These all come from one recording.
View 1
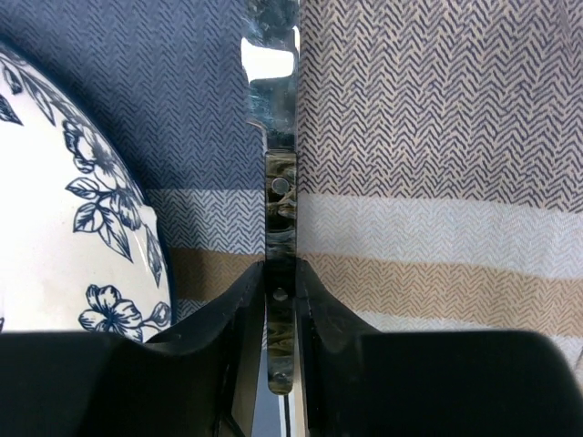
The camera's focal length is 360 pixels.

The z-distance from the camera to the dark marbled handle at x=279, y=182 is 128 millimeters.
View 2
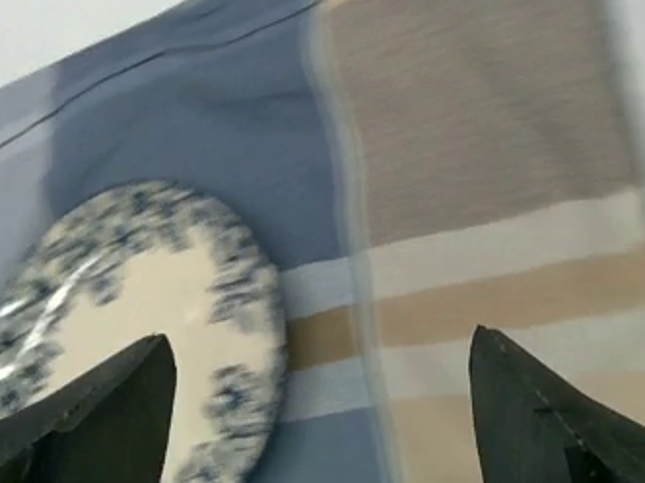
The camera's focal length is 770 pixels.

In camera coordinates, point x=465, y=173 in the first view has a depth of 136 millimeters.
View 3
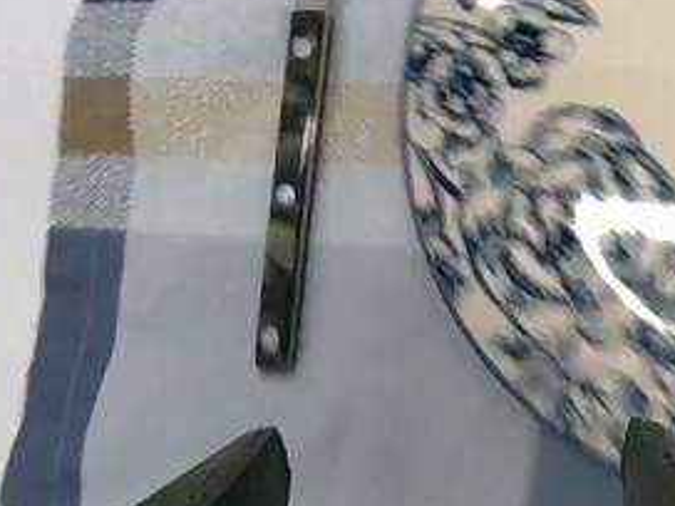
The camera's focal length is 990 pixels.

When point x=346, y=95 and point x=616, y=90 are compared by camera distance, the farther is point x=346, y=95.
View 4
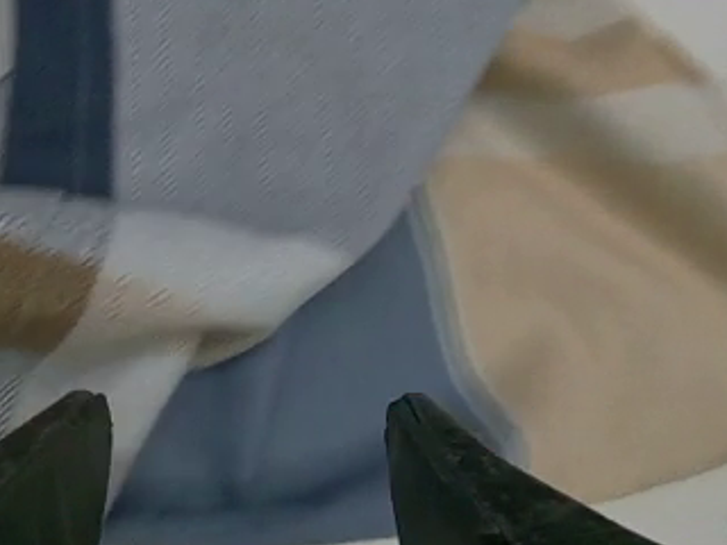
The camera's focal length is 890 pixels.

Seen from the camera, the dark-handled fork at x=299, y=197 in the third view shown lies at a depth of 314 millimeters.
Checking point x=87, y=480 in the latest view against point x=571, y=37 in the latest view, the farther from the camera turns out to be point x=571, y=37 in the latest view.
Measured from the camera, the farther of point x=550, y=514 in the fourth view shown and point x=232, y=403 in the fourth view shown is point x=232, y=403 in the fourth view shown.
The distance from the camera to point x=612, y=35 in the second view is 360 millimeters.
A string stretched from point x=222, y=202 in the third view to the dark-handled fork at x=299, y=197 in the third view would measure 30 millimeters.
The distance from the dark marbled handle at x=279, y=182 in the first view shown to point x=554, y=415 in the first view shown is 106 millimeters.
